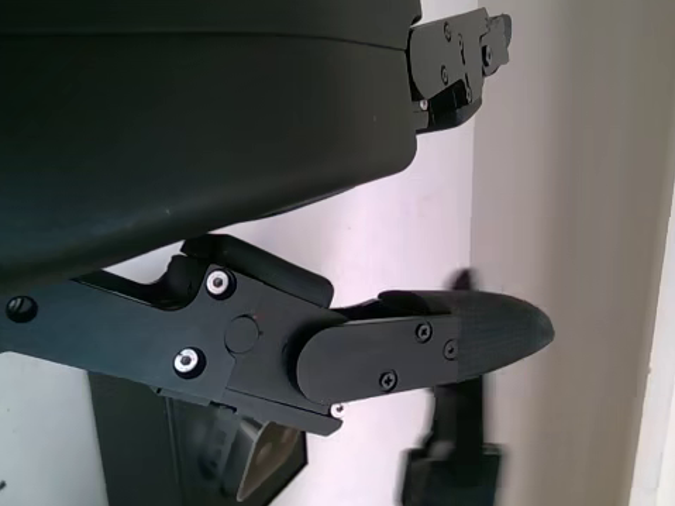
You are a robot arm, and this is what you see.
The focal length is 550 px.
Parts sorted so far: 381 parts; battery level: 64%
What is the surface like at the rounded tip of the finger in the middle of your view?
It has a fine, grid-like texture.
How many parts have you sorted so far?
381 parts
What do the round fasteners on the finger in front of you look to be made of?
They look like metal.
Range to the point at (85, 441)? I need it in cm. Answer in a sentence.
I'd estimate 17.6 cm.
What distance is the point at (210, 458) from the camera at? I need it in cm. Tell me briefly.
Roughly 17.6 cm.
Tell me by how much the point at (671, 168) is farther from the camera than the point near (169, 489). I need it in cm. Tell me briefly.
Something like 28.9 cm.
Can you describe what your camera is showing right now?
Black mechanical fingers and a large dark rounded casing fill much of the view, with pale surfaces and some blurry dark objects behind them.
